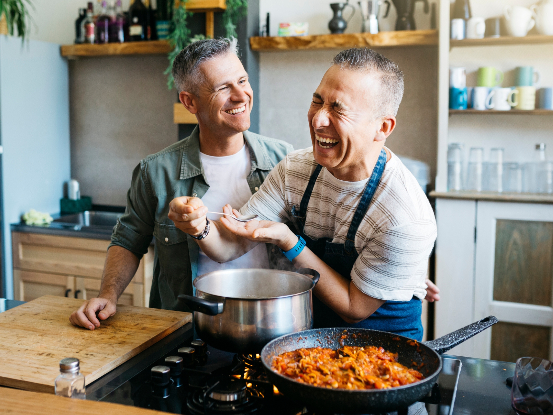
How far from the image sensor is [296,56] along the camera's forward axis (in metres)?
3.36

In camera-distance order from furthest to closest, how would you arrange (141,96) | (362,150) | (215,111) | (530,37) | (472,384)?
1. (141,96)
2. (530,37)
3. (215,111)
4. (362,150)
5. (472,384)

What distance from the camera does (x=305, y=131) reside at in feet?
11.2

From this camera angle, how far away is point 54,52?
362 centimetres

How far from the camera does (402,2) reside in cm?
295

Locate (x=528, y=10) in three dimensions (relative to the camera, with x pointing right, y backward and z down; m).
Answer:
(1.34, -2.75, -1.05)

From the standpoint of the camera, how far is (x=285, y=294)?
1308 mm

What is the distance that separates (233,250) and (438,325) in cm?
181

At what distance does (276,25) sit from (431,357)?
2.79 meters

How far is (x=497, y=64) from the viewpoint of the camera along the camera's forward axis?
9.86 feet

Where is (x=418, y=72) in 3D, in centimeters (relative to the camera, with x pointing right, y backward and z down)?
(86, -313, -82)

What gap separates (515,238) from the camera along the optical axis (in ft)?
9.23

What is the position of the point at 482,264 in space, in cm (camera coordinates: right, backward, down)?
(114, -286, 32)

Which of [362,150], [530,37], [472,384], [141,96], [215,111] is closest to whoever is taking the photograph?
[472,384]

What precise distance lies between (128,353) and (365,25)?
2.43 m

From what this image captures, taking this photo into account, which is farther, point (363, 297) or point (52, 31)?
point (52, 31)

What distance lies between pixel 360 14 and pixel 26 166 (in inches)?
93.3

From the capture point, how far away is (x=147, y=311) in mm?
1530

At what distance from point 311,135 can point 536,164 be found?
6.83ft

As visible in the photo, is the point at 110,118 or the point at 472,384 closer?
the point at 472,384

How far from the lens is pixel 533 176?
9.65ft

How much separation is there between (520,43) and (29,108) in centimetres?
304
